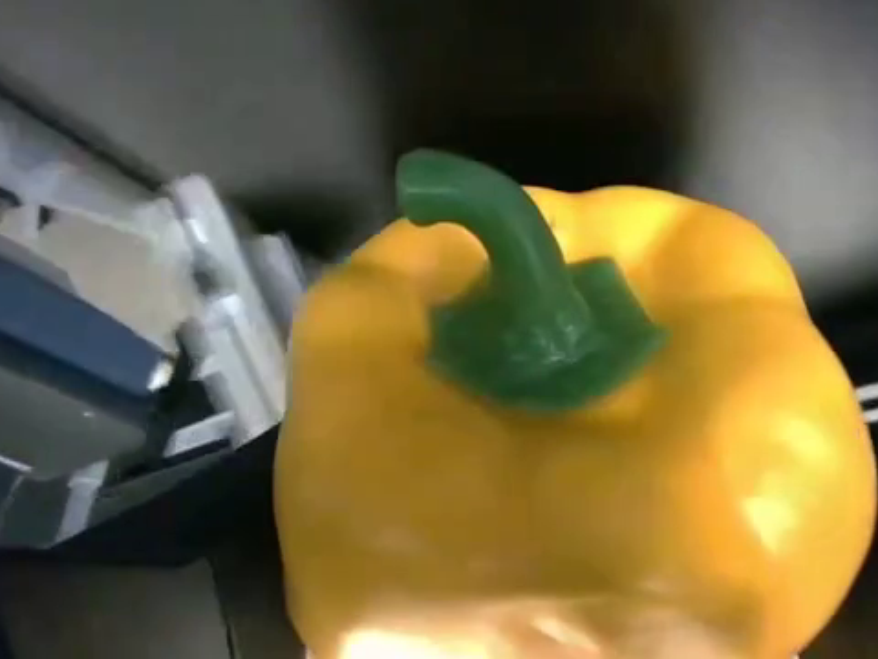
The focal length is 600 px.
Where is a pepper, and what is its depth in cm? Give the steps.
Position in the image: (571, 421)
Edge pixels: (288, 404), (856, 404)
Size in pixels = 856 - 288 = 568 px
Physical size ~ 6.5 cm
Distance = focal length * physical size / size in pixels = 600 * 6.5 / 568 = 6.9 cm
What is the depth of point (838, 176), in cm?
10.3
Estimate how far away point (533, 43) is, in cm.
8.8
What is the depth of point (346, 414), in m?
0.067
